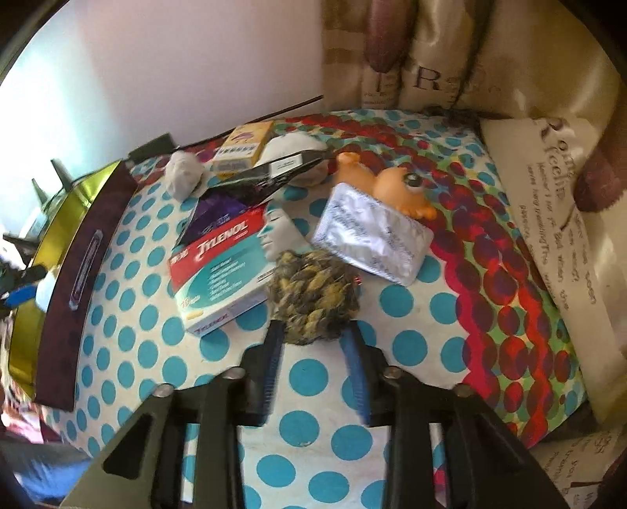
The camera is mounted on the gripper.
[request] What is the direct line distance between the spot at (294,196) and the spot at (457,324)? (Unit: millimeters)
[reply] approx 176 mm
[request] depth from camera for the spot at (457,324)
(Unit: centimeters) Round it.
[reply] 14 cm, roughly.
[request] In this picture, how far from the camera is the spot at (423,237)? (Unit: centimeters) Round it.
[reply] Somewhere near 15 cm.
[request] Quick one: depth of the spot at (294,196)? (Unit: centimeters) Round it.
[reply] Maybe 22 cm.
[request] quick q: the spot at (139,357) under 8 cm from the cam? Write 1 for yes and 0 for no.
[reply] 0
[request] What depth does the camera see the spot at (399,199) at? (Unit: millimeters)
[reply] It's 155 mm away.
